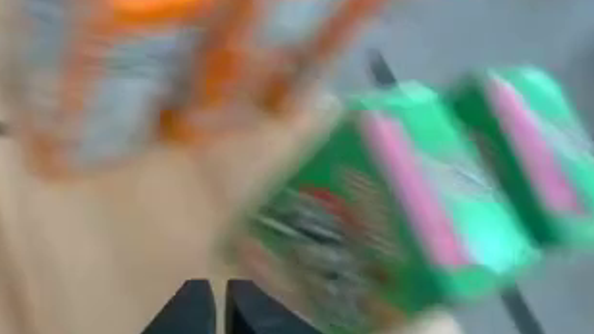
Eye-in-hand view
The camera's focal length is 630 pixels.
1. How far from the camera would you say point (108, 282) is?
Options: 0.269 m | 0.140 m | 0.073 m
0.269 m
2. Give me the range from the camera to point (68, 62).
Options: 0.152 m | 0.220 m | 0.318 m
0.220 m
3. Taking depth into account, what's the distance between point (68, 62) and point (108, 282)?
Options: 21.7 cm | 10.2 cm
10.2 cm
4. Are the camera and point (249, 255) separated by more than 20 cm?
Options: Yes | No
Yes
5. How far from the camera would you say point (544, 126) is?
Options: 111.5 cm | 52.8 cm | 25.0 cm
25.0 cm
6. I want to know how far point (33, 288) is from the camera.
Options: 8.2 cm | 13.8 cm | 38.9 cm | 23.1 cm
38.9 cm
